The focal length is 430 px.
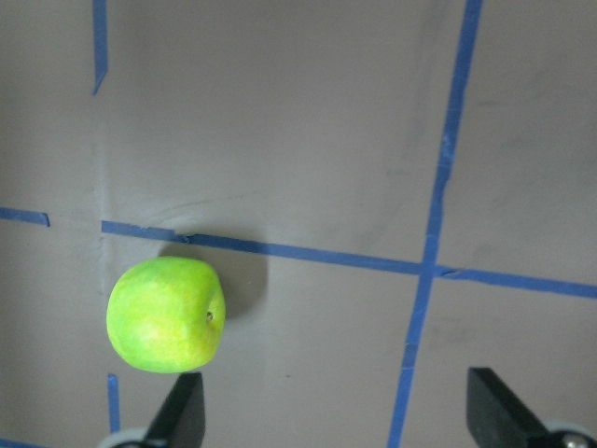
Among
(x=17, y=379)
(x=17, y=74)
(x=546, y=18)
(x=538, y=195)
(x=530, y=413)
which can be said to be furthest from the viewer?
(x=17, y=379)

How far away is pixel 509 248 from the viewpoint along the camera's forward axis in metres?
0.302

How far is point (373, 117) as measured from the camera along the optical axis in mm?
289

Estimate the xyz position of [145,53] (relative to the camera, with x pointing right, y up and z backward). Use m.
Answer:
(-0.106, 0.117, -0.297)

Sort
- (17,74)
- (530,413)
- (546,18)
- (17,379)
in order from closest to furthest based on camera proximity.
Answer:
(530,413) < (546,18) < (17,74) < (17,379)

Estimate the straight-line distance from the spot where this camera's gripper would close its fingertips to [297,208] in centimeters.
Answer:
16.9

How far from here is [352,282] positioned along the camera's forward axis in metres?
0.325

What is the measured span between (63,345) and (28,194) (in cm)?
13.4

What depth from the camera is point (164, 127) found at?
31.0cm

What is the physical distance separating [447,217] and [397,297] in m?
0.069

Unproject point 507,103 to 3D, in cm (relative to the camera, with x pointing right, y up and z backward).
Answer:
(13.2, 7.7, -27.6)

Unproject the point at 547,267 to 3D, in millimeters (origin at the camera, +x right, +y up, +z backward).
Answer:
(172, -30, -303)

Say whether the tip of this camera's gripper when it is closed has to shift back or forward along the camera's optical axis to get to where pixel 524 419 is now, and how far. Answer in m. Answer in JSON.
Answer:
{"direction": "back", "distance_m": 0.048}

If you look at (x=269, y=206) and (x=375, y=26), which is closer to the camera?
(x=375, y=26)

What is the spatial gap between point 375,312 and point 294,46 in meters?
0.198

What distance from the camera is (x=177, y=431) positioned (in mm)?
115

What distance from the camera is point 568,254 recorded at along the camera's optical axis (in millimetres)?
298

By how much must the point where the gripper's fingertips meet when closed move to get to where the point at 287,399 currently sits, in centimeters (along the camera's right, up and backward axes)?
(-2.2, -8.8, -20.1)

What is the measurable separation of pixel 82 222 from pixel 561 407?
0.398 m

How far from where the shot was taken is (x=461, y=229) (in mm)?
303

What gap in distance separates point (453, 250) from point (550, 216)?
0.219 ft

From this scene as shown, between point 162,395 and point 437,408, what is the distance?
0.758 ft

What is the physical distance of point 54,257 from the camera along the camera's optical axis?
1.155ft

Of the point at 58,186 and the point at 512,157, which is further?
the point at 58,186

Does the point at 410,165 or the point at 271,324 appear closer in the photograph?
the point at 410,165

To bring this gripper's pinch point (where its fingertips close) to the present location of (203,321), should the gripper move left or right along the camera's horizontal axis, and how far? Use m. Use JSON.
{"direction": "left", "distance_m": 0.076}

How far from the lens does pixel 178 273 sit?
288 millimetres
